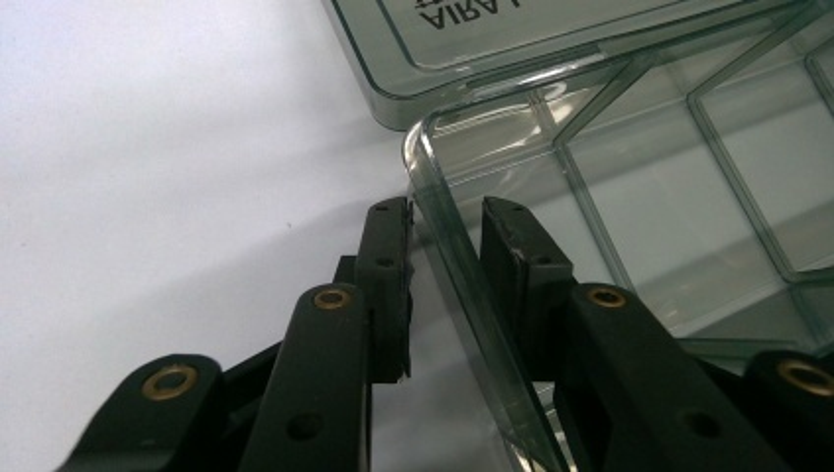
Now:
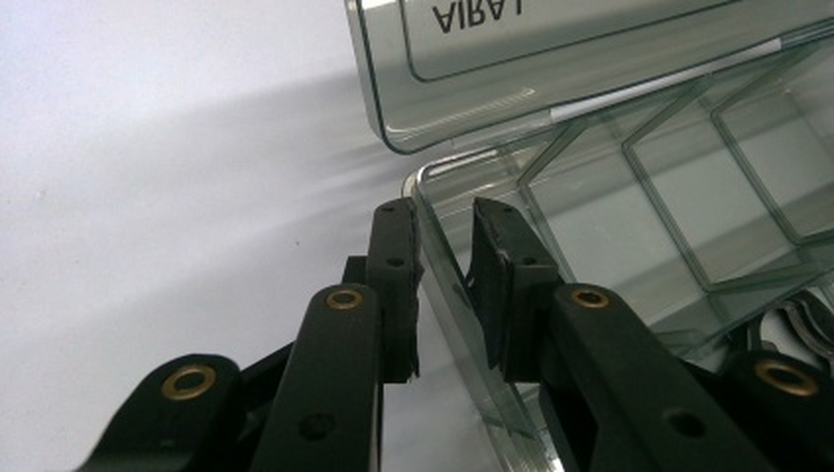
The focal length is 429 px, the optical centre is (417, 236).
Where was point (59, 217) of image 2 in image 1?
out of view
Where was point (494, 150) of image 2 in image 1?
[523, 95]
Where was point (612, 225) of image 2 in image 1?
[671, 196]
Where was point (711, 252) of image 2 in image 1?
[794, 232]
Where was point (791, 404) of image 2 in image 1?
on the gripper
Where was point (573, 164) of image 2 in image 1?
[624, 119]
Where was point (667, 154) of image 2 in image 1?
[744, 109]
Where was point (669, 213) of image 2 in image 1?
[743, 182]
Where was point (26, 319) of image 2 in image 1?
out of view
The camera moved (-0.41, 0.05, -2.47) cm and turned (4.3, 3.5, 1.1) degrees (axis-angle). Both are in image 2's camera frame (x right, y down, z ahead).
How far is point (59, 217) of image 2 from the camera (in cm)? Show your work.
Same point in image 1: out of view, so can't triangulate
Estimated depth ≈ 12.3 cm
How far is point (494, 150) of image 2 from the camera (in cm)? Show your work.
Same point in image 1: (523, 95)
Lens distortion: small
With the camera's turn undone = (523, 95) rotated by (-4.3, -3.5, -1.1) degrees = (491, 130)
Shift in y = 130 - 150 = -20 px
Pixels from centre = 130 - 236 = -106 px
Depth = (focal length × move down - pixels from centre × move ahead) / shift = (429 × 0.05 - (-106) × (-2.47)) / (-20) = (21.45 - 261.82) / (-20) = -240.37 / (-20) = 12.0 cm
